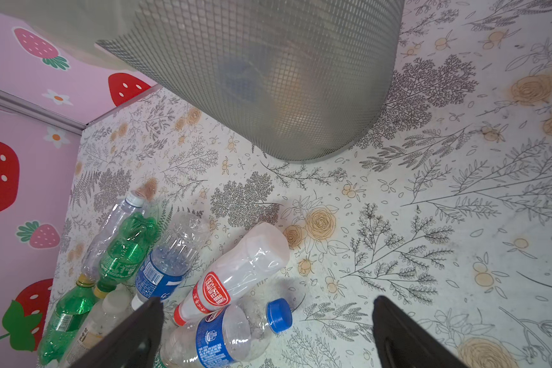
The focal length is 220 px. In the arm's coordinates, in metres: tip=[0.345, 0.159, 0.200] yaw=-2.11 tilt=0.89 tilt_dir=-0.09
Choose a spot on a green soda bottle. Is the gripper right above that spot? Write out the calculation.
Green soda bottle: pixel (138, 231)
Spot straight below the gripper: (341, 278)
Offset right in the image ≈ -0.331 m
Offset up in the image ≈ 0.068 m
Image right, in the arm's axes = (cos(yaw), sin(yaw)) = (cos(-2.11), sin(-2.11)) = (-0.513, -0.858)
Image up, in the arm's axes = (-sin(yaw), cos(yaw)) = (0.858, -0.513)
Move = offset right × image right + offset up × image up = -0.331 × (-0.513, -0.858) + 0.068 × (0.858, -0.513) = (0.228, 0.249) m
New position = tip + move = (0.345, 0.159) + (0.228, 0.249) = (0.573, 0.408) m
Distance to move = √(0.228² + 0.249²) = 0.338 m
Lined up (within 0.02 m)? 0.338 ≥ 0.02, so no
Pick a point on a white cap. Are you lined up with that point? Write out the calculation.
White cap: pixel (116, 300)
Spot straight below the gripper: (341, 278)
Offset right in the image ≈ -0.385 m
Offset up in the image ≈ -0.042 m
Image right, in the arm's axes = (cos(yaw), sin(yaw)) = (cos(-2.11), sin(-2.11)) = (-0.513, -0.858)
Image up, in the arm's axes = (-sin(yaw), cos(yaw)) = (0.858, -0.513)
Move = offset right × image right + offset up × image up = -0.385 × (-0.513, -0.858) + (-0.042) × (0.858, -0.513) = (0.161, 0.352) m
New position = tip + move = (0.345, 0.159) + (0.161, 0.352) = (0.506, 0.511) m
Distance to move = √(0.161² + 0.352²) = 0.387 m
Lined up (within 0.02 m)? 0.387 ≥ 0.02, so no
